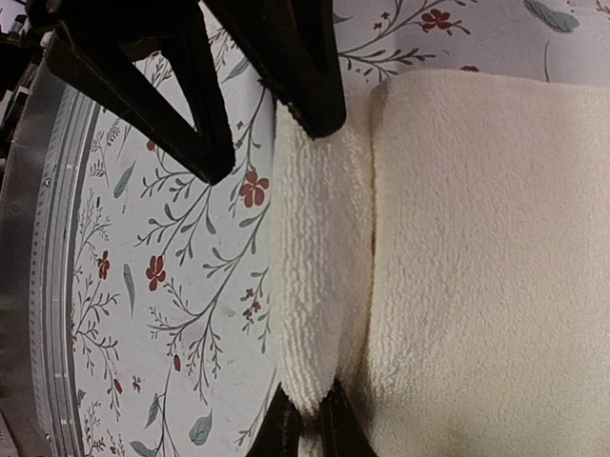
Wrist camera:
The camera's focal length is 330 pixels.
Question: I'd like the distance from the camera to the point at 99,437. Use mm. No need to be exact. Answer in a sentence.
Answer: It's roughly 175 millimetres from the lens.

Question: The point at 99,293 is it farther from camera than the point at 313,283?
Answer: yes

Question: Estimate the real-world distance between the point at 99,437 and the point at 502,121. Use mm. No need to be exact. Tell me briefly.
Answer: 304 millimetres or so.

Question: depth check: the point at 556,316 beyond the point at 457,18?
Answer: no

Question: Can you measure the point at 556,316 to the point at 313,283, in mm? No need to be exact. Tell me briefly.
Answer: Looks like 68 millimetres.

